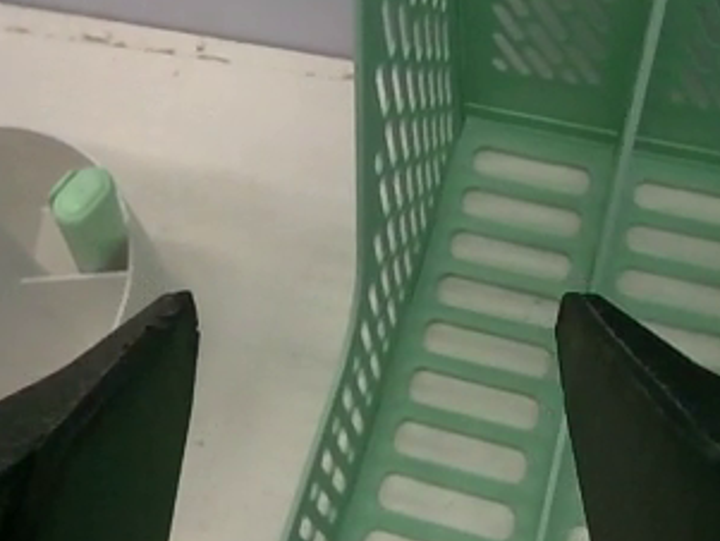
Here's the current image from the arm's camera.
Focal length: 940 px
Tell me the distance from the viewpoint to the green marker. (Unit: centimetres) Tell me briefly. About 31.4 cm from the camera.
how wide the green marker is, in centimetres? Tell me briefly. Something like 2.1 cm.
